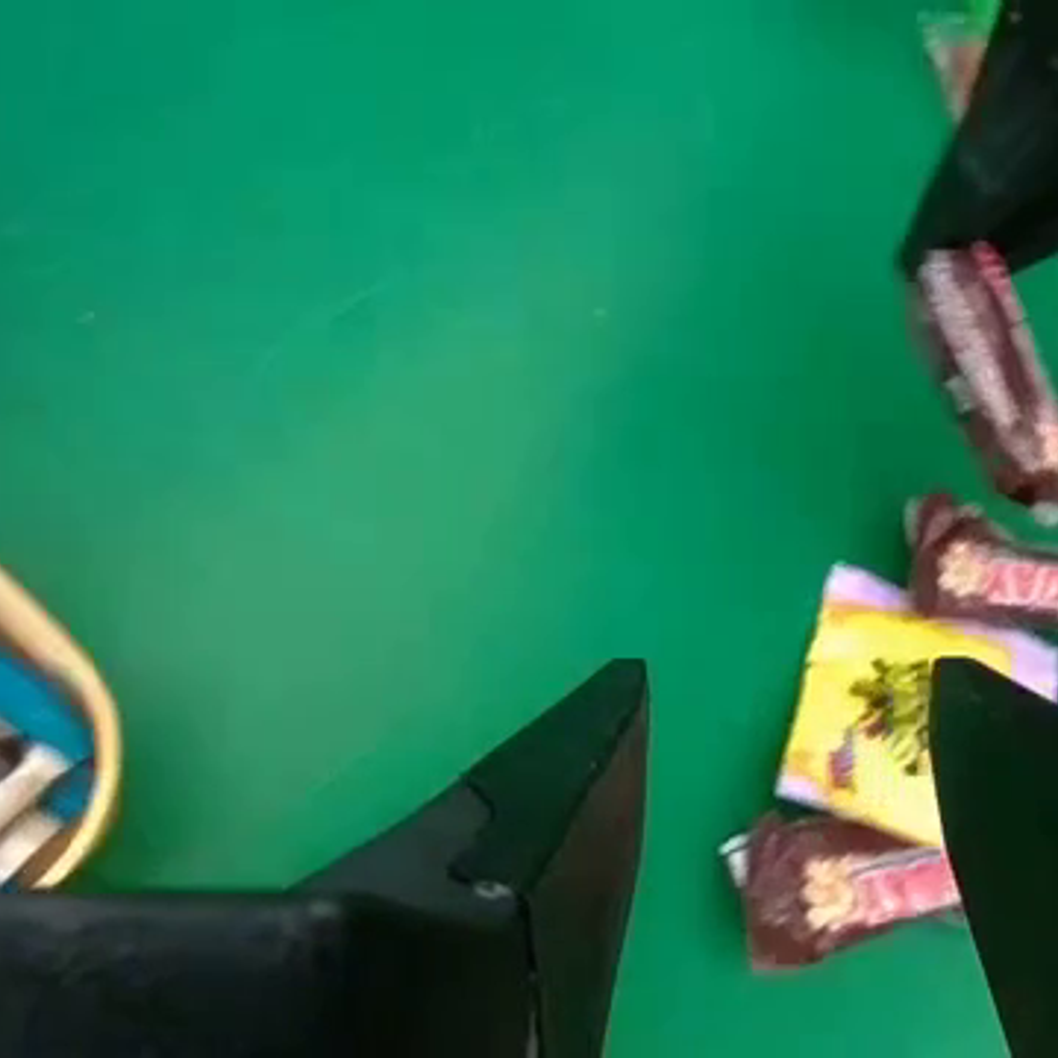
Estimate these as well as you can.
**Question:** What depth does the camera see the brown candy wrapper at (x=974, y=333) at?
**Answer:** 259 mm

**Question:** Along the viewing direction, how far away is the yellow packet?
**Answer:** 269 mm

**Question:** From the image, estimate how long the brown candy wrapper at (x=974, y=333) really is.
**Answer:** 82 mm

